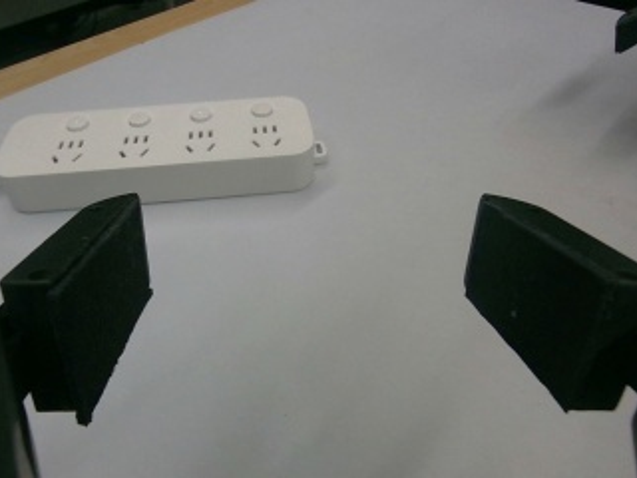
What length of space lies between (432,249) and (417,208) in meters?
0.04

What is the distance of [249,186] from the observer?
28.1cm

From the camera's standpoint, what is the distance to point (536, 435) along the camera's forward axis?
0.649 ft

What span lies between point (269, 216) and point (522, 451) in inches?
7.10

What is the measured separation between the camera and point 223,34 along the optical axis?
445 millimetres

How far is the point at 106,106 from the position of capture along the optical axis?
1.153ft

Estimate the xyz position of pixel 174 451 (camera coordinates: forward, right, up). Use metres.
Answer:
(0.183, -0.063, -0.093)

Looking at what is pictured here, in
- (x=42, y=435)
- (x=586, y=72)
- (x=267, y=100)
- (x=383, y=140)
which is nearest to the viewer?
(x=42, y=435)

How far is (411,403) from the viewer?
204mm

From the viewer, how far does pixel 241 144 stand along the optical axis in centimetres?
27.4

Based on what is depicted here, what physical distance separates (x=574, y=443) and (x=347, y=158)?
8.33 inches

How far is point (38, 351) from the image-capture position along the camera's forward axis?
0.223 ft

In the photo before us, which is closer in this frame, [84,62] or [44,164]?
[44,164]

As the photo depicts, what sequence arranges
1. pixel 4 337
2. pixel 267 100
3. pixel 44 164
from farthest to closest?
pixel 267 100
pixel 44 164
pixel 4 337

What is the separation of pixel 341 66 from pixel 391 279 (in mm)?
245

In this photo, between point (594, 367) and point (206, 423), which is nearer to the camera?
point (594, 367)

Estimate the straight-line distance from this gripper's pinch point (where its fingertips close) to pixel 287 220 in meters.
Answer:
0.17

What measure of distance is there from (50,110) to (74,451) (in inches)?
11.28

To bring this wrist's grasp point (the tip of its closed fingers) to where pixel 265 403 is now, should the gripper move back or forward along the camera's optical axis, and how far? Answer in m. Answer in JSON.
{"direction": "forward", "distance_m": 0.091}

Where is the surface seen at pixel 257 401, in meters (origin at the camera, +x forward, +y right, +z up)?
(0.199, -0.028, -0.076)

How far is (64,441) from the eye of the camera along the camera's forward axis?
7.12 inches

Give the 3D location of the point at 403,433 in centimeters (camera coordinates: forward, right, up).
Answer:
(19.5, 3.7, -8.6)

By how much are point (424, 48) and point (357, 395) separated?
1.179 feet

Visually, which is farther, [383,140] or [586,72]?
[586,72]

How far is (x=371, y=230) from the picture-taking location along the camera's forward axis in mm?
274

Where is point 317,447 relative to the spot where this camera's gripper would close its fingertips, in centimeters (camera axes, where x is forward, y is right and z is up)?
(8.1, 0.5, -9.5)

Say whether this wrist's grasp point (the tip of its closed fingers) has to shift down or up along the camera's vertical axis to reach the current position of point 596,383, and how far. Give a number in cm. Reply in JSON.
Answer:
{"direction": "down", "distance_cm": 3.0}
